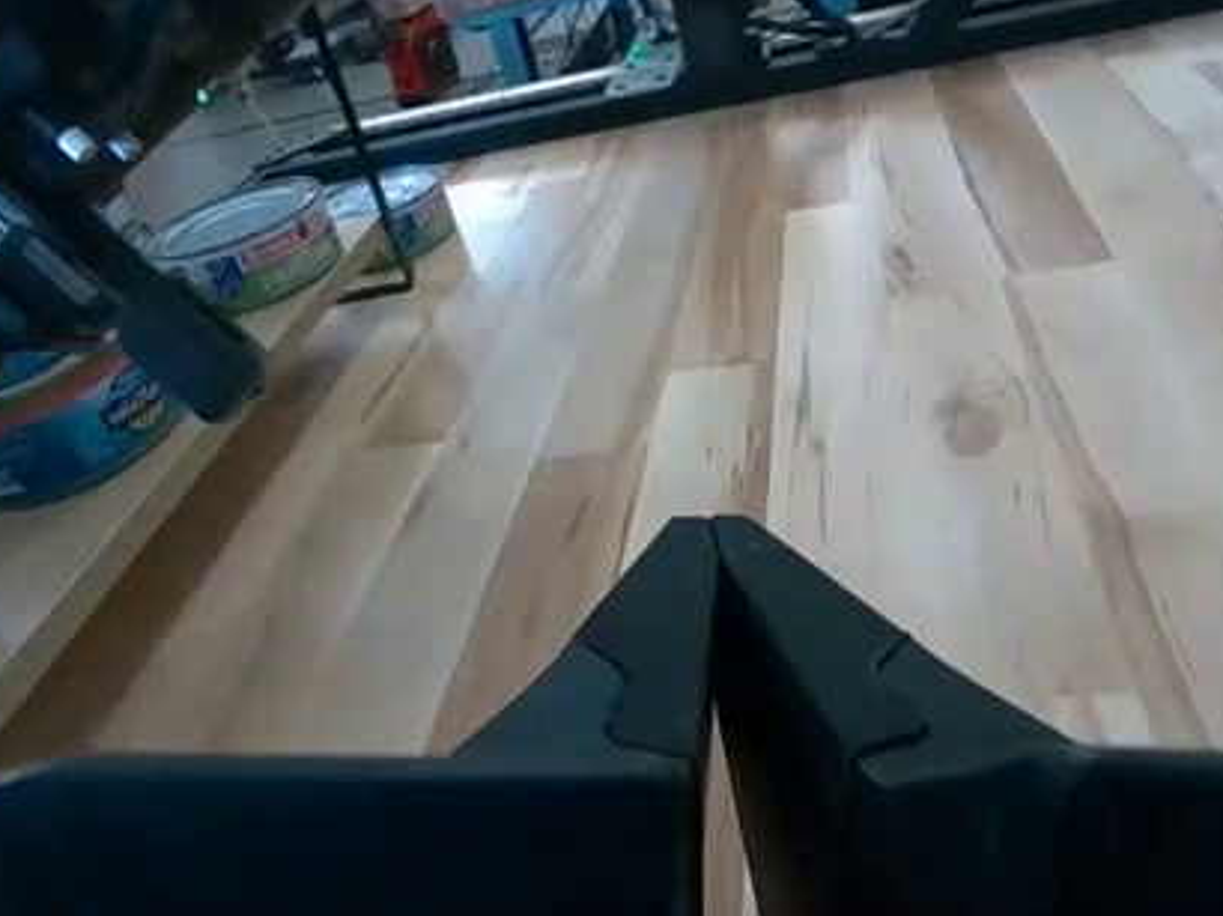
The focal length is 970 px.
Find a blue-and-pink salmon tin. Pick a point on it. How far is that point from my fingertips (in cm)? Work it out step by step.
Where the fingertips would meet: at (719, 567), depth ≈ 11.0 cm
Blue-and-pink salmon tin: at (37, 443), depth ≈ 31.4 cm
Forward = object depth - fingertip depth = 31.4 - 11.0 = 20.4 cm
Right of the fingertips ≈ -20.4 cm
Down from the fingertips ≈ -0.4 cm
Total distance = √(forward² + right² + down²) = √(20.4² + (-20.4)² + (-0.4)²) = 28.9 cm
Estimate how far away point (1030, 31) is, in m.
0.612
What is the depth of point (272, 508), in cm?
37.6
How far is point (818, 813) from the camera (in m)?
0.067
